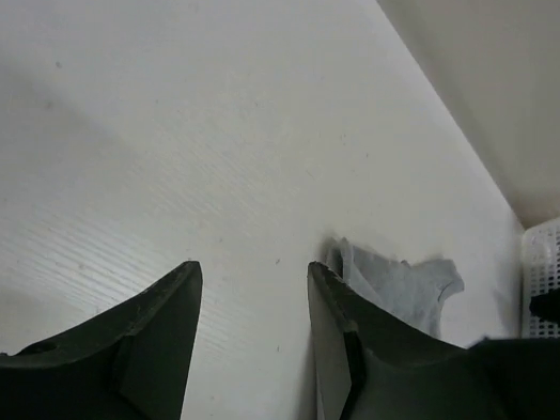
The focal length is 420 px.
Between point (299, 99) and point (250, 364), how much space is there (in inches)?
8.81

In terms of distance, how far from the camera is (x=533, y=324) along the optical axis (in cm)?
67.7

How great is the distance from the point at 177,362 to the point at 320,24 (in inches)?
14.77

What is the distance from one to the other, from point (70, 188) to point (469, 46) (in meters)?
0.527

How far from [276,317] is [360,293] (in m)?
0.086

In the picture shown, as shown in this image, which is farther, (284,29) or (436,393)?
(284,29)

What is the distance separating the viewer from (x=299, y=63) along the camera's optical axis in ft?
1.237

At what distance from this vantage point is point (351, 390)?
0.076 m

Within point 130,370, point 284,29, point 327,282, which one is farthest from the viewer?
point 284,29

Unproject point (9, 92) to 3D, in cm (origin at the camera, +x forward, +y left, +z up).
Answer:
(20.4, 13.6, 5.9)

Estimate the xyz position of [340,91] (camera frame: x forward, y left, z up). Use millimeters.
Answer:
(417, -59, 117)

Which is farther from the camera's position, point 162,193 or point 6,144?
point 162,193

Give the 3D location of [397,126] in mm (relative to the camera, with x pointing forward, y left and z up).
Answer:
(491, -135, 96)

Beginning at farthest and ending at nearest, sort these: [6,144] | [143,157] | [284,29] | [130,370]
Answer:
[284,29] → [143,157] → [6,144] → [130,370]

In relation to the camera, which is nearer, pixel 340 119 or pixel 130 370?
pixel 130 370

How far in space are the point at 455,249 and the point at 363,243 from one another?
21.9cm

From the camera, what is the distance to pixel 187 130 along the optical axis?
0.278 meters

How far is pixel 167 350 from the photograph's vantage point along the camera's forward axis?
0.103m

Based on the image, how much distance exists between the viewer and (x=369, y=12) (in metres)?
0.484

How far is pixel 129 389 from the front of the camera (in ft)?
0.249

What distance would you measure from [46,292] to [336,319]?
0.557ft

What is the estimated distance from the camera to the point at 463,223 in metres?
0.590

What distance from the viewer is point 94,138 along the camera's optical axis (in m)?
0.231
